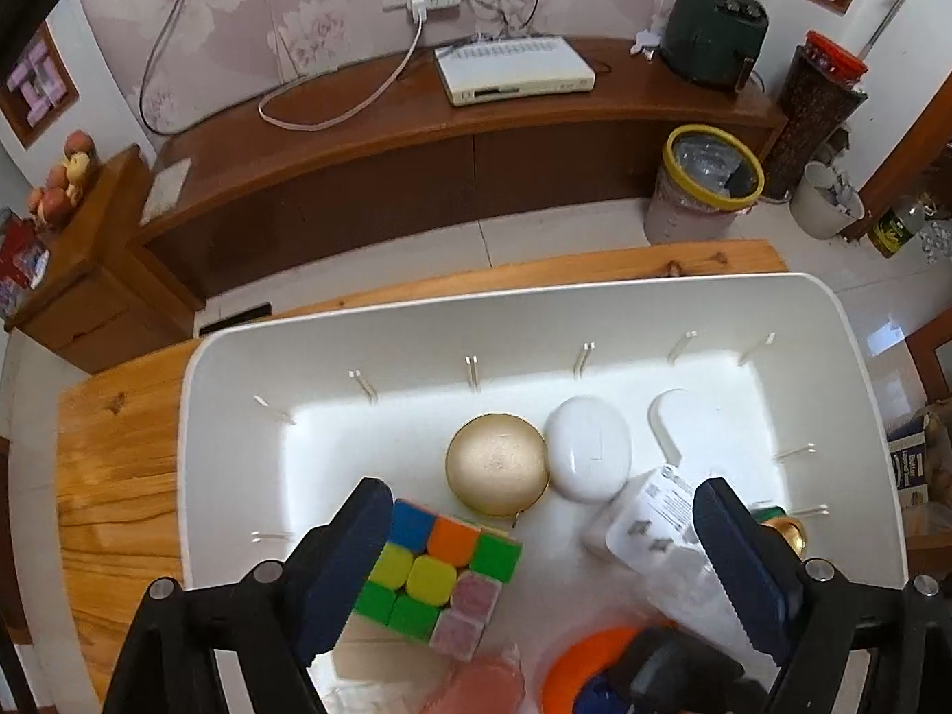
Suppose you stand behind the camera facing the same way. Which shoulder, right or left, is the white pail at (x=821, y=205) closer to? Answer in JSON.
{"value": "right"}

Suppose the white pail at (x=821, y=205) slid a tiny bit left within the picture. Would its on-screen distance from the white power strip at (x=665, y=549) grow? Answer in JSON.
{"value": "no"}

